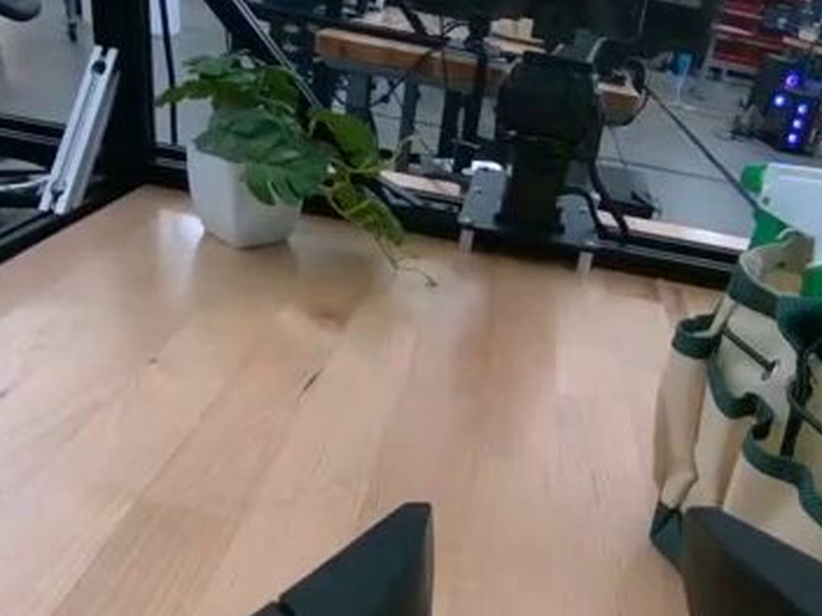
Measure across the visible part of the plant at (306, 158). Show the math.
Real size: about 17.5 cm
Edge pixels: (191, 77), (401, 225)
Size in pixels = sqrt((401 - 191)^2 + (225 - 77)^2) = 257 px
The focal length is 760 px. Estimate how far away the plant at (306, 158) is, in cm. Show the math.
Distance from the camera = focal length * real size / size in pixels = 760 * 17.5 / 257 = 51.8 cm
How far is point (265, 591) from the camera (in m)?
0.292
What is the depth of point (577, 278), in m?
0.646
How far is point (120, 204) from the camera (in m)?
0.614
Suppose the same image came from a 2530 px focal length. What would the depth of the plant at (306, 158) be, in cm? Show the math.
Distance from the camera = focal length * real size / size in pixels = 2530 * 17.5 / 257 = 172.3 cm
